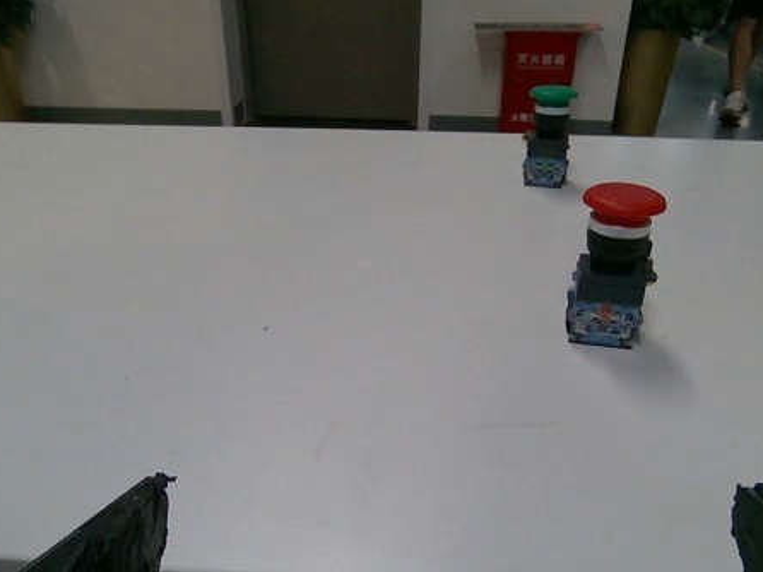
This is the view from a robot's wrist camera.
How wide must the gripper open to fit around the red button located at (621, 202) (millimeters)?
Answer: 35 millimeters
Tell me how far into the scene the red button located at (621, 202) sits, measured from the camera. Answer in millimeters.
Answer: 312 millimeters
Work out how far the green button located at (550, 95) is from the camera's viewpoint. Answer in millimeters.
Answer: 537 millimeters
